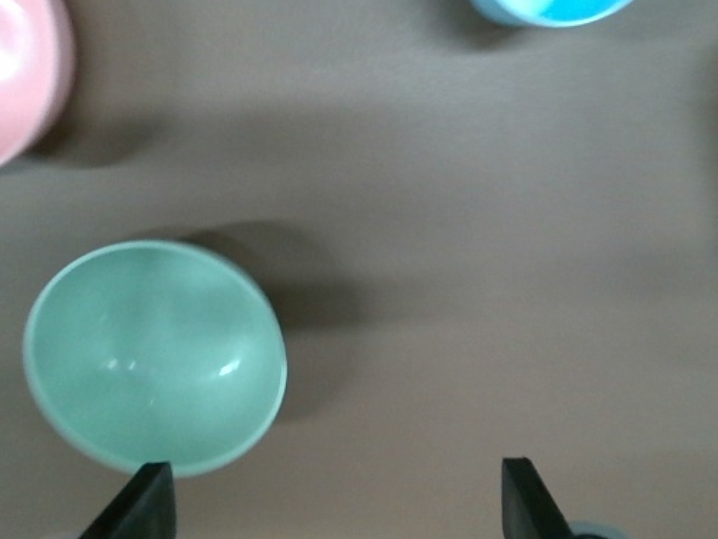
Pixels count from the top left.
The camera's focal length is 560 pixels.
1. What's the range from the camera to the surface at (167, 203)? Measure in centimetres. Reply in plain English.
The depth of the surface at (167, 203) is 33.6 cm.
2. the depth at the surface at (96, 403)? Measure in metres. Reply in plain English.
Looking through the camera, the surface at (96, 403) is about 0.330 m away.
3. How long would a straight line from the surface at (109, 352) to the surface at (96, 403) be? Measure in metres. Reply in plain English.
The straight-line distance between the surface at (109, 352) and the surface at (96, 403) is 0.030 m.
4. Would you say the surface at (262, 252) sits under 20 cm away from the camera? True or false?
false
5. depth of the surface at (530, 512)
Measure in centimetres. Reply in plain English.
From the viewpoint of this photo, the surface at (530, 512) is 11.9 cm away.
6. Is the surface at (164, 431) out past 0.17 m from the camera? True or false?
true
